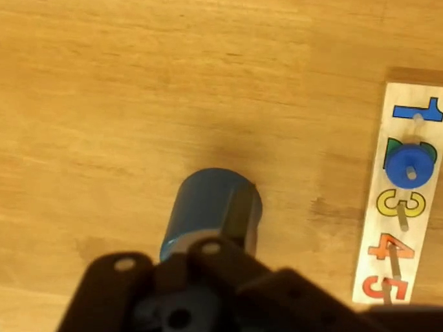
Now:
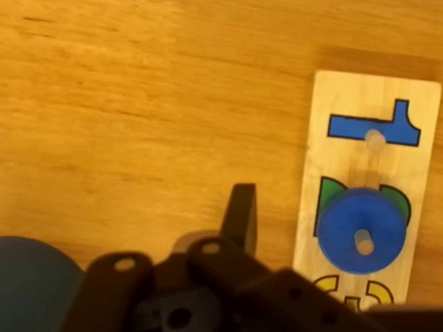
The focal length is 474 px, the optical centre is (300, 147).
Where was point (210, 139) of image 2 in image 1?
[326, 116]
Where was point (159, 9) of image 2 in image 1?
[300, 48]
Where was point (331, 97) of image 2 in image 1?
[395, 96]
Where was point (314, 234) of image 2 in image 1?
[383, 167]
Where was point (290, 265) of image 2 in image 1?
[368, 183]
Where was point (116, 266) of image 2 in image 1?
on the gripper
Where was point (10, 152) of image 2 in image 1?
[217, 124]
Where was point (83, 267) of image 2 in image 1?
[254, 184]
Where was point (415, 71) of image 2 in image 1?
[442, 79]
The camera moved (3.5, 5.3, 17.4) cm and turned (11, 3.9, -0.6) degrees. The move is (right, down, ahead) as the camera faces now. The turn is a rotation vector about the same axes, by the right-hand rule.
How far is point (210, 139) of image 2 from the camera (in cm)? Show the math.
Same point in image 1: (326, 116)
Lens distortion: small
Without the rotation = (326, 116) rotated by (-11, -3.9, 0.6) degrees = (294, 207)
Shift in x = 294 - 210 = 84 px
Pixels from centre = 294 - 300 = -6 px
Depth = (focal length × move right - pixels from centre × move ahead) / shift = (474 × 3.5 - (-6) × 17.4) / 84 = (1659 - (-104.4)) / 84 = 1763.4 / 84 = 21.0 cm
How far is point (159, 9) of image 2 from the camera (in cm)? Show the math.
Same point in image 1: (300, 48)
Lens distortion: small
Without the rotation = (300, 48) rotated by (-11, -3.9, 0.6) degrees = (268, 140)
Shift in y = 140 - 9 = 131 px
Pixels from centre = 140 - 147 = -7 px
Depth = (focal length × move down - pixels from centre × move ahead) / shift = (474 × 5.3 - (-7) × 17.4) / 131 = (2512.2 - (-121.8)) / 131 = 2634 / 131 = 20.1 cm
